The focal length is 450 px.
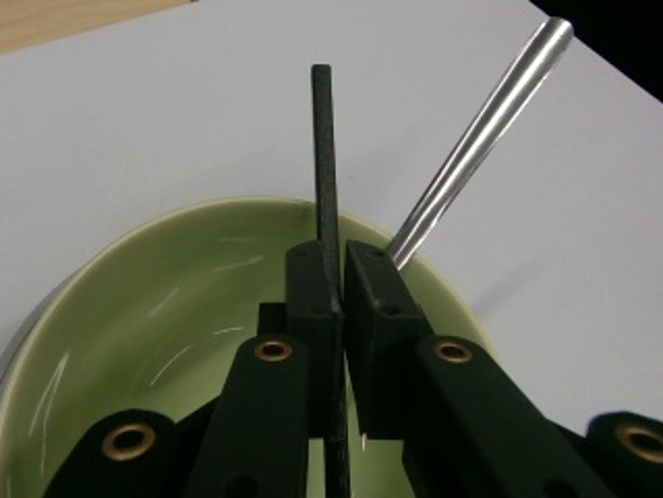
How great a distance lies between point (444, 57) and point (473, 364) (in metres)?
0.291

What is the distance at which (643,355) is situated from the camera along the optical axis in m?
0.240

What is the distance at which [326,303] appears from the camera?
3.15 inches

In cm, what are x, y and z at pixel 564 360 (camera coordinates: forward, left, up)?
(22.3, -11.0, -5.3)

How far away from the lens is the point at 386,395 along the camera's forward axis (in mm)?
79

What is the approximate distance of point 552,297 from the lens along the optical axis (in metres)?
0.240

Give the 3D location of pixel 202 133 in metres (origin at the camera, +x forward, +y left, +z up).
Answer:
(0.220, 0.065, 0.058)

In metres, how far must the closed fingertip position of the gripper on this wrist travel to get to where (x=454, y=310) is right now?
0.044

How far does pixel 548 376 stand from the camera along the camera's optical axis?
0.708 feet

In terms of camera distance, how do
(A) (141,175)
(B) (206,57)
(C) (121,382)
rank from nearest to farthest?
(C) (121,382), (A) (141,175), (B) (206,57)

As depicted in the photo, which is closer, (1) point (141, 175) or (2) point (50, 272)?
(2) point (50, 272)

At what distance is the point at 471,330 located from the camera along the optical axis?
133 mm

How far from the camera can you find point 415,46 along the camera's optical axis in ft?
1.015

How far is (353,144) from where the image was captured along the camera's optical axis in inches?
9.77

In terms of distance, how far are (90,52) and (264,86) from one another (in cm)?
9.2

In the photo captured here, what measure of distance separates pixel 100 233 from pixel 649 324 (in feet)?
0.911

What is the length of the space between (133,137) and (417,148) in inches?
6.05

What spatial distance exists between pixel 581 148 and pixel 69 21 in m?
0.334

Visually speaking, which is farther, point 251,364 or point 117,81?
point 117,81

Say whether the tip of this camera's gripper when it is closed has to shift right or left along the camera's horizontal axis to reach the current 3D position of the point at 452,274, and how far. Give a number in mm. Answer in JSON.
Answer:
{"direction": "right", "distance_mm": 58}

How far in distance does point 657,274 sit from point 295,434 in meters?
0.289

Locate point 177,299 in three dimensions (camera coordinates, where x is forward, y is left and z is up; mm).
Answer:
(137, 49, -16)

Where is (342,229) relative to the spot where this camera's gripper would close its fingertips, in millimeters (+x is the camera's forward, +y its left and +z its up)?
(10, -2, 12)

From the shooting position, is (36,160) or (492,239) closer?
(36,160)

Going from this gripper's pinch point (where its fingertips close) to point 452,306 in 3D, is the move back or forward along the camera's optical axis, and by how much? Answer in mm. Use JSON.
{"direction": "forward", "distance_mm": 23}

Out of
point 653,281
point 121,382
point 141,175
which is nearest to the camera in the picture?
point 121,382

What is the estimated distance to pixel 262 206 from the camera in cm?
12.9
